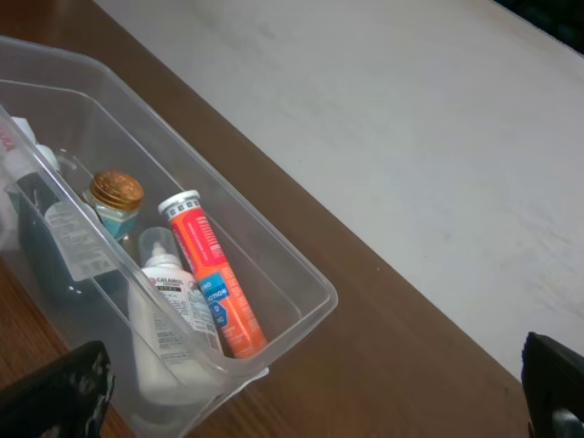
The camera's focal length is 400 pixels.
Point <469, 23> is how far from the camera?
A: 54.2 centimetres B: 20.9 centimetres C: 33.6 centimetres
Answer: A
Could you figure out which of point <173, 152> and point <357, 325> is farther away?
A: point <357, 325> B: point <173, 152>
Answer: A
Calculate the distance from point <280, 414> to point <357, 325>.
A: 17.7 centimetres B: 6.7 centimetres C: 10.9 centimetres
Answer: A
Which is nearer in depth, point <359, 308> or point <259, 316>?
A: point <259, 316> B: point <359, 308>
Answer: A
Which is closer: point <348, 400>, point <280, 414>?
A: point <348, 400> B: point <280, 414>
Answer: B
